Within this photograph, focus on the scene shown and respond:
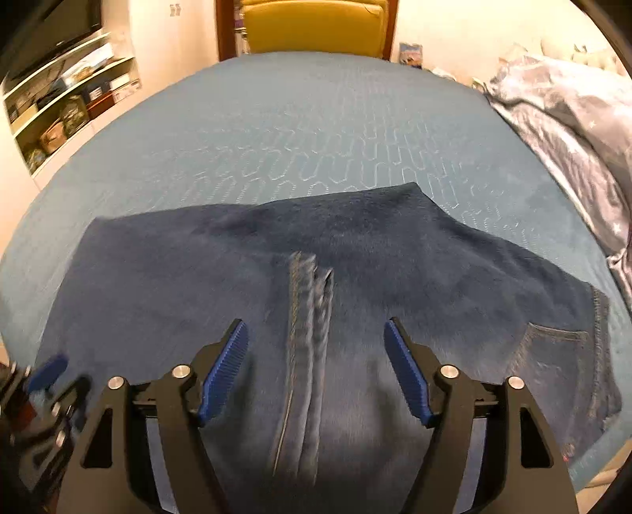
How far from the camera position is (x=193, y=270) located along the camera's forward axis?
180 millimetres

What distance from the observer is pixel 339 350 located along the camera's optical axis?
0.501ft

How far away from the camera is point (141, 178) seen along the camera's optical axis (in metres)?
0.258

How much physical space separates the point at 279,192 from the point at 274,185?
0.014 meters

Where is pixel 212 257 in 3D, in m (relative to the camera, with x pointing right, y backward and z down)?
(-0.086, -0.188, -0.004)

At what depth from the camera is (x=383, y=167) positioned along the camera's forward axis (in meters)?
0.281

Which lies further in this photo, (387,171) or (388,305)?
(387,171)

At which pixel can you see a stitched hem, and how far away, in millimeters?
(308, 308), 167 millimeters

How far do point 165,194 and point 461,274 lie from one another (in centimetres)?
32.0

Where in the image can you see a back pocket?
(553, 344)

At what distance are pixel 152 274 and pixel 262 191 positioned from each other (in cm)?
13.5

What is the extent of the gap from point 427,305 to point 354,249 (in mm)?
74

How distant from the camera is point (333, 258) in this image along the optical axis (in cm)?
19.2

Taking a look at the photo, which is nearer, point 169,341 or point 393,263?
point 169,341

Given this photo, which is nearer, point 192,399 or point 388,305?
point 192,399

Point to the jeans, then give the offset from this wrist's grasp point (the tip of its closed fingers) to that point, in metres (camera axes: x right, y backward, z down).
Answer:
(395,245), offset (0.065, -0.072, -0.050)

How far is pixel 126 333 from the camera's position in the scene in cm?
14.4

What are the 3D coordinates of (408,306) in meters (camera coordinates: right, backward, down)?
(0.068, -0.171, 0.033)

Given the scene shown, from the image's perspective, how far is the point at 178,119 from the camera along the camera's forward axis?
37.5 cm

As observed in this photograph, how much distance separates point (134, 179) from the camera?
0.848 feet
